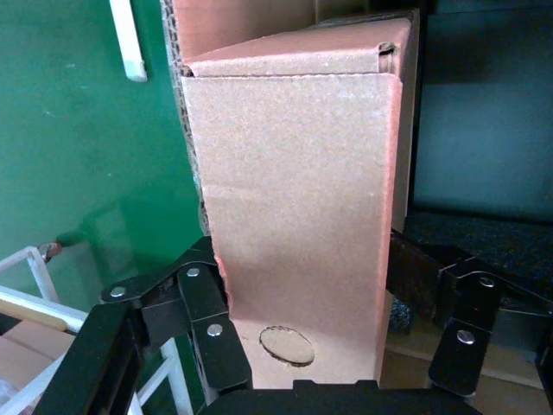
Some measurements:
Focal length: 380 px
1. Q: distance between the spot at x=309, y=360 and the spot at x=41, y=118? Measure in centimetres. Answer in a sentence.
The segment joining the spot at x=309, y=360 and the spot at x=41, y=118 has a length of 140.3 cm.
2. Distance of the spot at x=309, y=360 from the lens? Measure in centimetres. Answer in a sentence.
The spot at x=309, y=360 lies at roughly 14.0 cm from the camera.
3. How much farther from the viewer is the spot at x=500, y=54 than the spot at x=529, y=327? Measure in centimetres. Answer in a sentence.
Compared with the spot at x=529, y=327, the spot at x=500, y=54 is farther from the lens by 19.8 cm.
